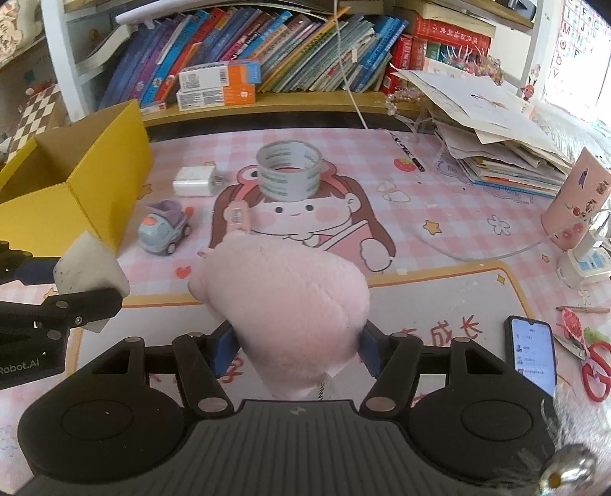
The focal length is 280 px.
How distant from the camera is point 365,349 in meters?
0.110

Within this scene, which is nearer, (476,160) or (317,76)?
(476,160)

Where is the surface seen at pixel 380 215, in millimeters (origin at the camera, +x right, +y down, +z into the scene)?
(103, -47, 337)

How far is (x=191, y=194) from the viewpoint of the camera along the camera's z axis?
34.8cm

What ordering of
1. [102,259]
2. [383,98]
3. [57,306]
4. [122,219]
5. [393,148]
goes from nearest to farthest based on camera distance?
[57,306]
[102,259]
[122,219]
[393,148]
[383,98]

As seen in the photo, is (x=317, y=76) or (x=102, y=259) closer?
(x=102, y=259)

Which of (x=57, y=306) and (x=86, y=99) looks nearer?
(x=57, y=306)

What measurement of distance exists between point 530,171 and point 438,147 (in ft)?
0.608

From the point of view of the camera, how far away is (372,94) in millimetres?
520

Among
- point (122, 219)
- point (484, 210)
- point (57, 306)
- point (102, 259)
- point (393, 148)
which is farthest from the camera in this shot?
point (393, 148)

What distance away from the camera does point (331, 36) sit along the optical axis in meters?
0.416

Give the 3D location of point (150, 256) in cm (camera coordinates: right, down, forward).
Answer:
(-16.4, 0.2, 29.2)

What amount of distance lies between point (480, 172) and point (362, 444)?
460 mm

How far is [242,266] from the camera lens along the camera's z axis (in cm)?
12.5

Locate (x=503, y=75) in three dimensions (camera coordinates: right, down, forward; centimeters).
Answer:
(47.4, -40.9, 42.4)

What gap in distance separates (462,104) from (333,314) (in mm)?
374

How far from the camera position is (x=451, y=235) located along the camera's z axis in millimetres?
321

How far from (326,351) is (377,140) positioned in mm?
442

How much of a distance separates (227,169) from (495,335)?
15.90 inches

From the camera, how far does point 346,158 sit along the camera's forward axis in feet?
1.365

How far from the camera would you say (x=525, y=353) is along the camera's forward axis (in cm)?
20.6

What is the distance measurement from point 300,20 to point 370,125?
25.6cm

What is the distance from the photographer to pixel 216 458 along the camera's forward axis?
4.0cm
